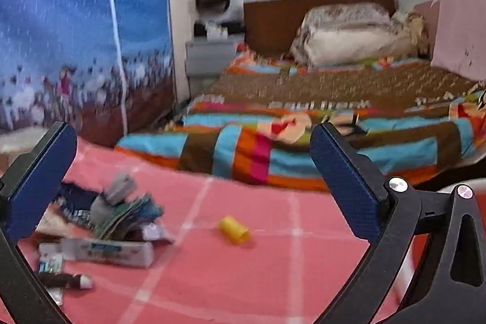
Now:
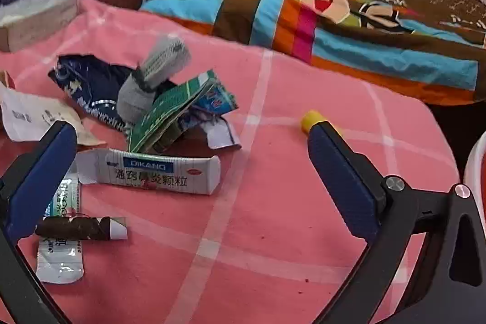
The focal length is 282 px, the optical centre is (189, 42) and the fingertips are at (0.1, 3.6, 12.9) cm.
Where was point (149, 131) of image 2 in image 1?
[107, 227]
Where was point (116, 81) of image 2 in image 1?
[90, 199]
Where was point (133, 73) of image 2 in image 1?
[100, 194]
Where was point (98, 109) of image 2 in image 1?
[78, 217]
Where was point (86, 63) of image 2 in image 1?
[70, 187]
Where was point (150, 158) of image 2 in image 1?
[107, 243]
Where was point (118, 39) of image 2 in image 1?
[94, 171]
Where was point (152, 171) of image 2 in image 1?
[109, 251]
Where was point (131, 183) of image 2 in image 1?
[96, 259]
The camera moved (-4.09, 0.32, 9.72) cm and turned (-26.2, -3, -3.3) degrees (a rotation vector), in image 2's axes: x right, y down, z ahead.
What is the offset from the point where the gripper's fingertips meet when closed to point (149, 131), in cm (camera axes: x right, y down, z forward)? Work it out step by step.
Match in image 1: (107, 227)
Lens distortion: too large to triangulate
Depth by eye ≈ 13.9 cm
Right of the camera ≈ -2.0 cm
Down from the camera ≈ 4.6 cm
Offset = (right, down, depth) - fingertips = (-2.0, 4.6, 13.9) - (0.1, 3.6, 12.9) = (-2.1, 1.0, 1.0) cm
Between the fingers? maybe
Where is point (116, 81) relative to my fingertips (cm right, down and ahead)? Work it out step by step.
Match in image 1: (90, 199)
Lens distortion: too large to triangulate
Depth by eye ≈ 19.4 cm
Right of the camera ≈ -5.2 cm
Down from the camera ≈ 2.8 cm
Offset = (right, down, depth) - fingertips = (-5.2, 2.8, 19.4) - (0.1, 3.6, 12.9) = (-5.3, -0.8, 6.5) cm
Between the fingers? no
